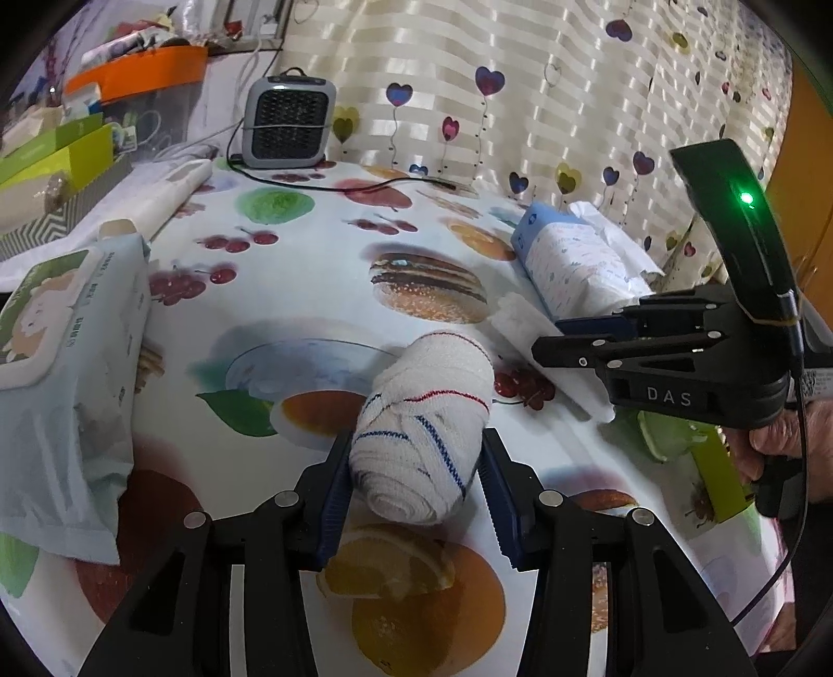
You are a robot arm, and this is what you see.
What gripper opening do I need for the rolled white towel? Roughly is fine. 42 millimeters
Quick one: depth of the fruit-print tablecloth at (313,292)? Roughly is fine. 202 millimeters
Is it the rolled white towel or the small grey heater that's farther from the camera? the small grey heater
